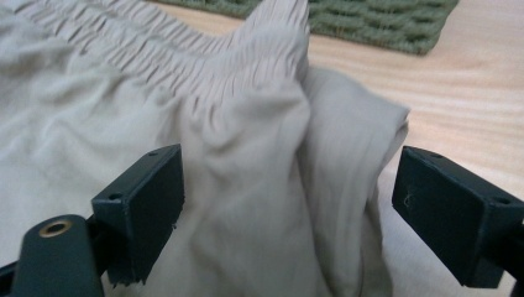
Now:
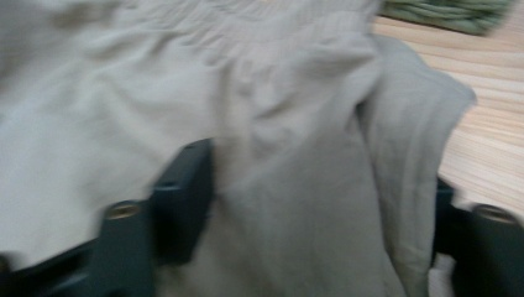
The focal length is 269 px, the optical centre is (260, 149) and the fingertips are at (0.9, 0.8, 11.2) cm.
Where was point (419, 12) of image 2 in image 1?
[364, 35]
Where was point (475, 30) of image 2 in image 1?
[415, 50]
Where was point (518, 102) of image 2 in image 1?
[452, 116]
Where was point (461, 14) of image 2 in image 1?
[401, 36]
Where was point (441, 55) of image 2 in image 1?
[386, 73]
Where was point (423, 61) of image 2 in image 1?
[364, 89]
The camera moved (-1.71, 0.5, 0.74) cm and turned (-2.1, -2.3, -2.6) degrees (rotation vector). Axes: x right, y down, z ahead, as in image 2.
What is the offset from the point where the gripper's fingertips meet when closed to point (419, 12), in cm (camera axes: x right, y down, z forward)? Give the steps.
In image 1: (364, 35)
Lens distortion: small
Corrected for the turn = (364, 35) rotated by (2.1, 2.3, 2.6) degrees = (384, 26)
Shift in x = 384 - 419 = -35 px
Pixels from centre = 384 - 260 = 124 px
Depth = (focal length × move right - pixels from centre × move ahead) / shift = (269 × (-1.71) - 124 × 0.74) / (-35) = (-459.99 - 91.76) / (-35) = -551.75 / (-35) = 15.8 cm
Right of the camera = (x - centre x) × depth / focal length = (419 - 260) × 15.8 / 269 = 9.3 cm
Down from the camera = (y - centre y) × depth / focal length = (12 - 149) × 15.8 / 269 = -8.0 cm
From the fingertips = (right, down, depth) - fingertips = (9.3, -8.0, 15.8) - (0.9, 0.8, 11.2) = (8.4, -8.8, 4.6) cm
Would closing now pinch that exact spot? no
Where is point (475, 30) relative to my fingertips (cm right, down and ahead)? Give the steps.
In image 1: (415, 50)
Lens distortion: small
Corrected for the turn = (415, 50) rotated by (2.1, 2.3, 2.6) degrees = (437, 44)
Shift in x = 437 - 475 = -38 px
Pixels from centre = 437 - 260 = 177 px
Depth = (focal length × move right - pixels from centre × move ahead) / shift = (269 × (-1.71) - 177 × 0.74) / (-38) = (-459.99 - 130.98) / (-38) = -590.97 / (-38) = 15.6 cm
Right of the camera ≈ 12.6 cm
Down from the camera ≈ -7.0 cm
From the fingertips = (right, down, depth) - fingertips = (12.6, -7.0, 15.6) - (0.9, 0.8, 11.2) = (11.7, -7.8, 4.4) cm
Would closing now pinch that exact spot? no
